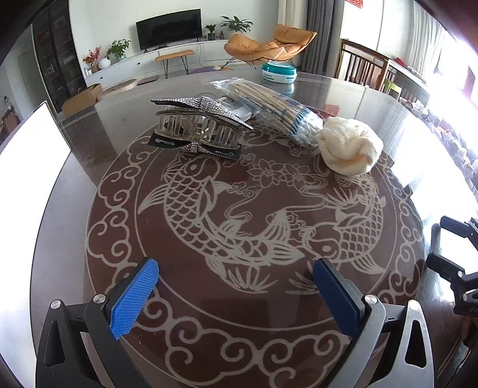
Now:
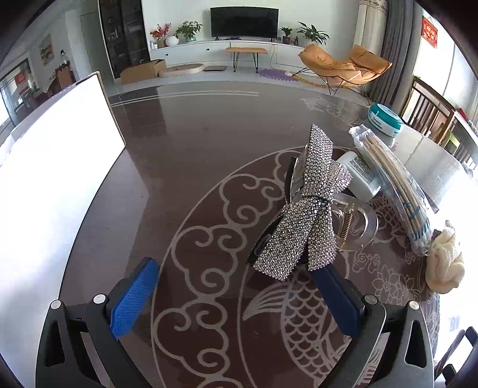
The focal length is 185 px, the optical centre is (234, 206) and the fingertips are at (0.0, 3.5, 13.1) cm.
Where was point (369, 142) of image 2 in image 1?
[235, 85]
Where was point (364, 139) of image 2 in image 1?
[231, 84]
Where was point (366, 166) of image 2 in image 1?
[233, 101]
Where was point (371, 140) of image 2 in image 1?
[238, 84]
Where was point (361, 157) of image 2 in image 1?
[229, 97]
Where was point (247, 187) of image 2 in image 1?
[143, 143]
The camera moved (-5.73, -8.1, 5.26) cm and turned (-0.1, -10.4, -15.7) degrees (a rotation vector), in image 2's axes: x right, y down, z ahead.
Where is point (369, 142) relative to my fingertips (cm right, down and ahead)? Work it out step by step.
Match in image 1: (235, 85)
Lens distortion: too large to triangulate
Depth ≈ 14.0 cm
Right of the camera ≈ 13.5 cm
Down from the camera ≈ -6.5 cm
From the fingertips = (right, down, depth) - fingertips = (13.5, -6.5, 14.0) - (0.0, 3.5, 13.1) = (13.5, -10.0, 0.9) cm
Between the fingers? no
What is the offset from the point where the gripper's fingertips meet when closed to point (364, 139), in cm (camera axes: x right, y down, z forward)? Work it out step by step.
Match in image 1: (231, 84)
Lens distortion: too large to triangulate
Depth ≈ 14.3 cm
Right of the camera ≈ 13.3 cm
Down from the camera ≈ -6.9 cm
From the fingertips = (right, down, depth) - fingertips = (13.3, -6.9, 14.3) - (0.0, 3.5, 13.1) = (13.3, -10.4, 1.2) cm
Between the fingers? no
